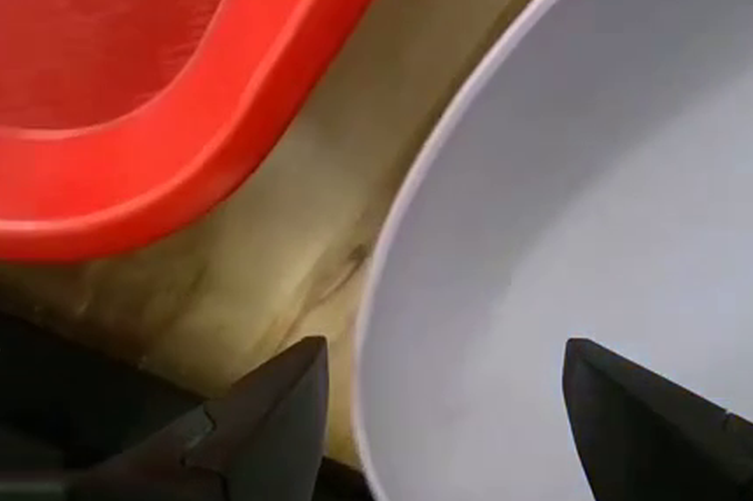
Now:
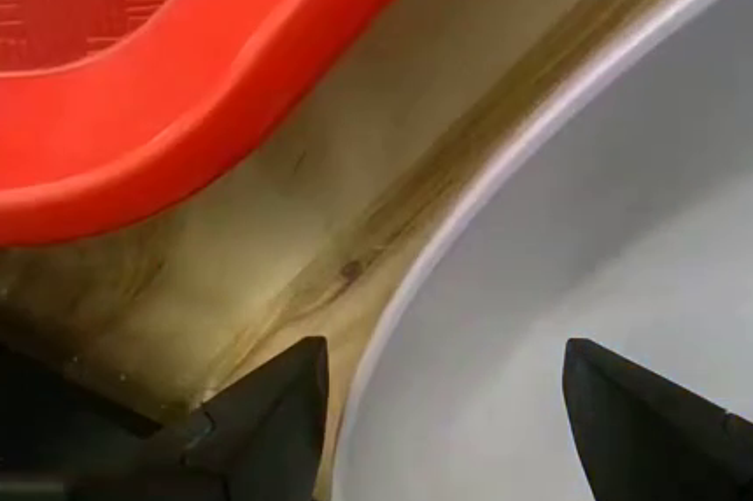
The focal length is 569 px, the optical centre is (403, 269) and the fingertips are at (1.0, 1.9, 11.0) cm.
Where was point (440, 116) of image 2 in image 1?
[412, 112]
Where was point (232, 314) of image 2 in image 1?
[265, 304]
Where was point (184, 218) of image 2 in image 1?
[221, 221]
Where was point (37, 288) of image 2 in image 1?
[109, 300]
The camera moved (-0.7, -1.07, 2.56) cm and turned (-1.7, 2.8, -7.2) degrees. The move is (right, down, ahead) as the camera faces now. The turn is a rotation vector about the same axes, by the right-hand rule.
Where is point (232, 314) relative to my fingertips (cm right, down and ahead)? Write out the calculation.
Same point in image 1: (265, 304)
Lens distortion: small
Corrected for the turn = (265, 304) rotated by (1.7, -2.8, 7.2) degrees = (233, 268)
Parallax in y = 268 - 314 = -46 px
Pixels from centre = 268 - 269 = -1 px
Depth = (focal length · move down - pixels from centre · move ahead) / parallax = (569 · (-1.07) - (-1) · 2.56) / (-46) = (-608.83 - (-2.56)) / (-46) = -606.27 / (-46) = 13.2 cm
Right of the camera = (x - centre x) · depth / focal length = (232 - 403) · 13.2 / 569 = -4.0 cm
Down from the camera = (y - centre y) · depth / focal length = (314 - 269) · 13.2 / 569 = 1.0 cm
From the fingertips = (right, down, depth) - fingertips = (-4.0, 1.0, 13.2) - (1.0, 1.9, 11.0) = (-5.0, -0.9, 2.2) cm
Between the fingers? no
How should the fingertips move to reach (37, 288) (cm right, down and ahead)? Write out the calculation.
Same point in image 1: (109, 300)
Lens distortion: small
Corrected for the turn = (109, 300) rotated by (1.7, -2.8, 7.2) degrees = (72, 244)
Parallax in y = 244 - 288 = -44 px
Pixels from centre = 244 - 269 = -25 px
Depth = (focal length · move down - pixels from centre · move ahead) / parallax = (569 · (-1.07) - (-25) · 2.56) / (-44) = (-608.83 - (-64)) / (-44) = -544.83 / (-44) = 12.4 cm
Right of the camera = (x - centre x) · depth / focal length = (37 - 403) · 12.4 / 569 = -8.0 cm
Down from the camera = (y - centre y) · depth / focal length = (288 - 269) · 12.4 / 569 = 0.4 cm
From the fingertips = (right, down, depth) - fingertips = (-8.0, 0.4, 12.4) - (1.0, 1.9, 11.0) = (-9.0, -1.5, 1.4) cm
Between the fingers? no
